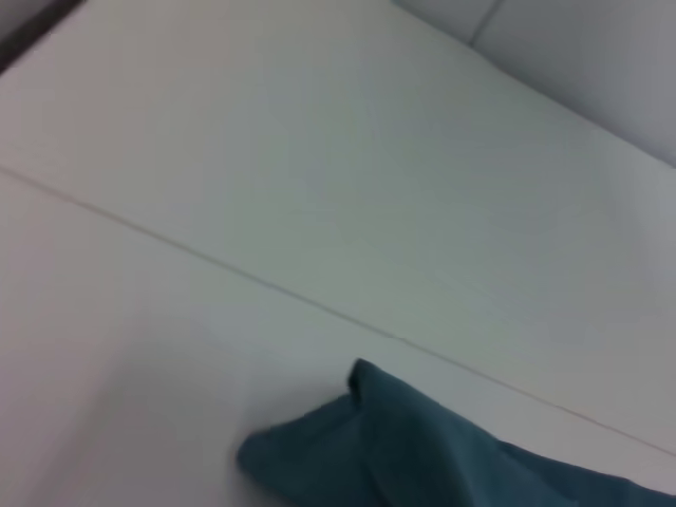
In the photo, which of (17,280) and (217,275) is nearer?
(17,280)

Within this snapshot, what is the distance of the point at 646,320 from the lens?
572 mm

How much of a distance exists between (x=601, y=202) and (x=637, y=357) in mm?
249

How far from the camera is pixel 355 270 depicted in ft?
1.39

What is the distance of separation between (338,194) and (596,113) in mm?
585

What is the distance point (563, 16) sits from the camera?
82.3 centimetres

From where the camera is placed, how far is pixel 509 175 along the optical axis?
0.65 m

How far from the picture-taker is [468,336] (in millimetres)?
432

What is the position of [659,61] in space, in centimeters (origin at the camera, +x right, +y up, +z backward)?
(43.1, 25.8, -85.2)

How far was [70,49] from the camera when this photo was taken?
0.44 meters

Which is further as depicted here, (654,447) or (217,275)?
(654,447)

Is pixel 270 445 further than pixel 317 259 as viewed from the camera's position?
No

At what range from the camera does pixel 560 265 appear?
0.57 m

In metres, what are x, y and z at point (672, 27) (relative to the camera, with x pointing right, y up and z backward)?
(0.432, 0.292, -0.821)

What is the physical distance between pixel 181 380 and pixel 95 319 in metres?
0.05

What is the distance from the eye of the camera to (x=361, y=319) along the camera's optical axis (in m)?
0.39

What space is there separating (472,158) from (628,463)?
32.1 cm
